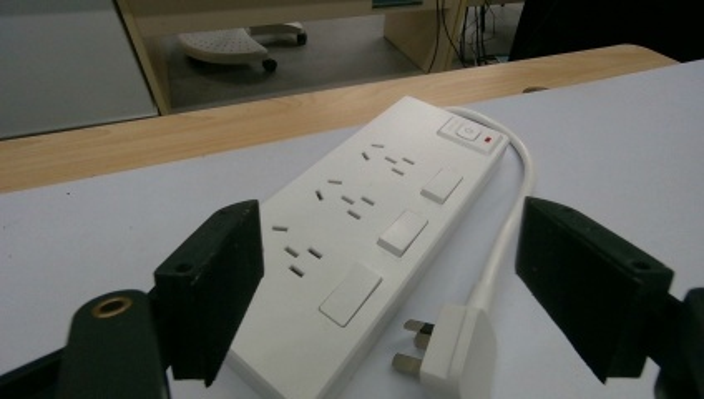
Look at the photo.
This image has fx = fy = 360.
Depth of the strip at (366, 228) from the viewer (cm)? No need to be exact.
18 cm
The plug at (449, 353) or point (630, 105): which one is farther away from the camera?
point (630, 105)
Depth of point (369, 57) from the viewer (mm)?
1815 mm
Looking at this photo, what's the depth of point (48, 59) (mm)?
1012 mm
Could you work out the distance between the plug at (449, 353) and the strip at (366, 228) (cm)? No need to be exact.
7 cm
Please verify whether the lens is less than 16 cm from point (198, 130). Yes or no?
no
